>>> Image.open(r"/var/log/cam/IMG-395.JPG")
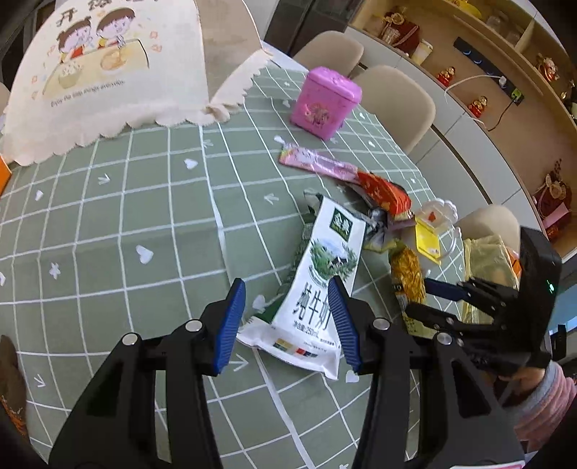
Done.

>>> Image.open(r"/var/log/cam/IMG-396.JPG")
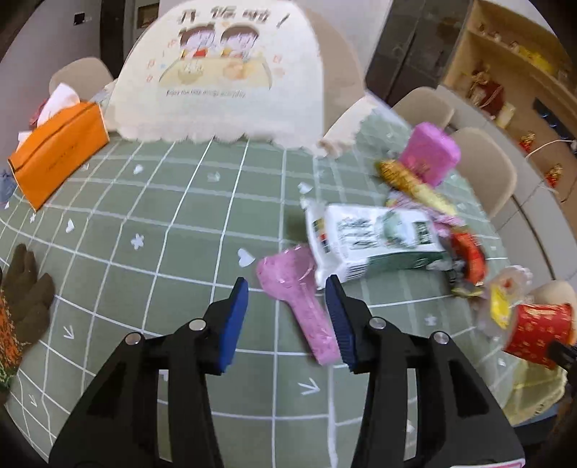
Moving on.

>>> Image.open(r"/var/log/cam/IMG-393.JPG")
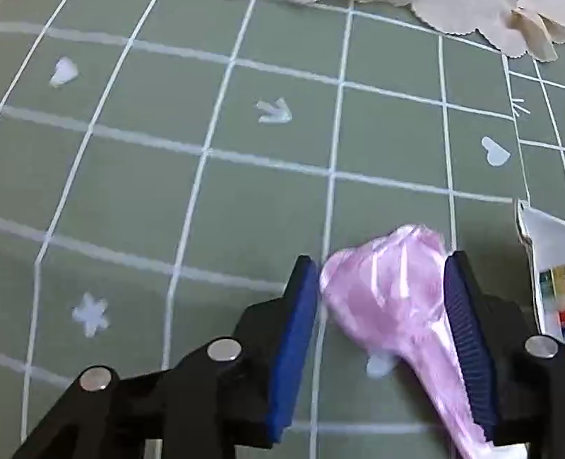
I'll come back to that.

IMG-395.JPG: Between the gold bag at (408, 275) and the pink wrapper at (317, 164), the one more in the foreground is the gold bag.
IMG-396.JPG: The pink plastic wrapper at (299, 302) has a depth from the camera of 6.4 inches.
